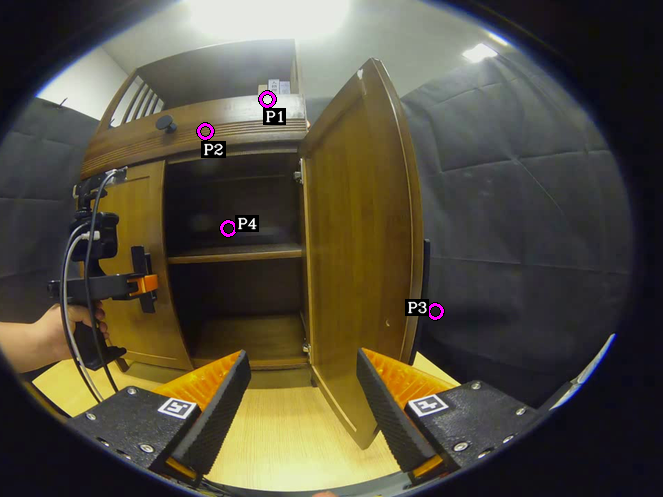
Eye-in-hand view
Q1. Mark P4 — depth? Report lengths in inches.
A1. The depth is 23.8 inches.

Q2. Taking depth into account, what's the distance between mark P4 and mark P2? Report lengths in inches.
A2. Around 13.7 inches, point to point.

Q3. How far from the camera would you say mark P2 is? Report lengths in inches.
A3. The depth is 12.9 inches.

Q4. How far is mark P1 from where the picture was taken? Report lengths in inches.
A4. Approximately 14.2 inches.

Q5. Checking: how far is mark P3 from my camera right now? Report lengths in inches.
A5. It's about 30.8 inches away.

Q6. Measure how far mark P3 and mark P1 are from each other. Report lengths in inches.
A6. Around 37.2 inches.

